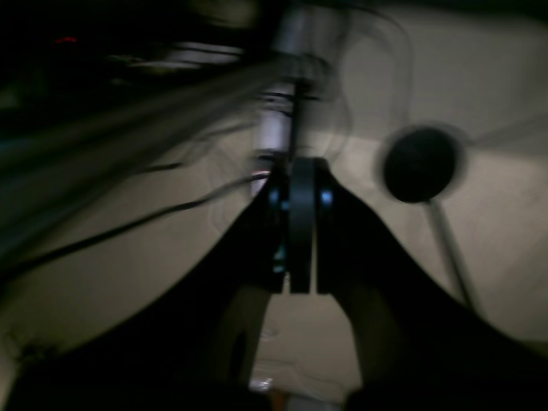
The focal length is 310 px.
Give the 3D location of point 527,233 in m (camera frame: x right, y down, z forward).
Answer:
(0.213, 0.024, 0.241)

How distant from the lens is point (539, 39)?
0.614 ft

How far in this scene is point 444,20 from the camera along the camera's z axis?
0.646ft

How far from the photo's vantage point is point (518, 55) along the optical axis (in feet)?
0.64

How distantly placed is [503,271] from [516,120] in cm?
13.5

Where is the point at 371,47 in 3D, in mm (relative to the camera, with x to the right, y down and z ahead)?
(69, -111, 214)

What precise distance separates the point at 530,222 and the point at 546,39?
0.14m

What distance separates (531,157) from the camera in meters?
0.22

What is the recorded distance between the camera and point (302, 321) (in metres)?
0.30

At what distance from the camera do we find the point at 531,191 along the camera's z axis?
0.745 feet

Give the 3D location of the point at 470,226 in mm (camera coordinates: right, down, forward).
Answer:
(168, 18, 251)

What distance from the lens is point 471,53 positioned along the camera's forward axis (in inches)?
7.89

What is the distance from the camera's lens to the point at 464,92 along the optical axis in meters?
0.21

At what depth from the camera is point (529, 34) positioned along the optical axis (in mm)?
187

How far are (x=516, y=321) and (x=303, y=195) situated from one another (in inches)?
12.56

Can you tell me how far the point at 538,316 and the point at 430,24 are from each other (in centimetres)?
28.1

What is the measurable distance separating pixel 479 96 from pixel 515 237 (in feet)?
0.41

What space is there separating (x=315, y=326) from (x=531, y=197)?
0.722ft
